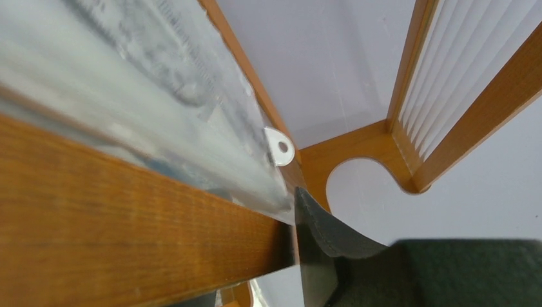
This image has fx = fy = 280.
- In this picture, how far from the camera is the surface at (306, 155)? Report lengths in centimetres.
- 43.0 cm.
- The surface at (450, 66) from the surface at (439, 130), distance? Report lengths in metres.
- 0.059 m.
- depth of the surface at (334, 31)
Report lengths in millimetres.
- 362 mm.
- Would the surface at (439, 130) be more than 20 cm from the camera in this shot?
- Yes.
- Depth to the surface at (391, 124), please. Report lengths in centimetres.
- 35.2 cm.
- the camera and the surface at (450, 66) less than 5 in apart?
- No.
